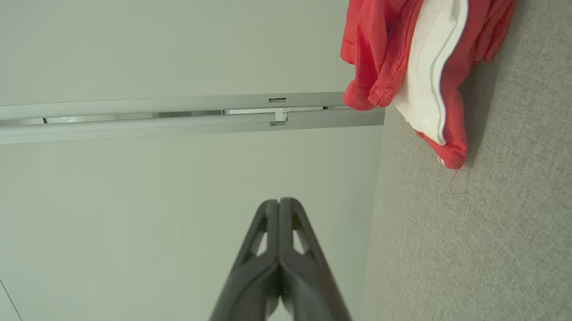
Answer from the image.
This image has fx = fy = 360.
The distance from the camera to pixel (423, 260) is two hundred forty-nine millimetres.
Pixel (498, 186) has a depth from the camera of one hundred seventy-four millimetres.
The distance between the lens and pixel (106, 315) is seven hundred nineteen millimetres.
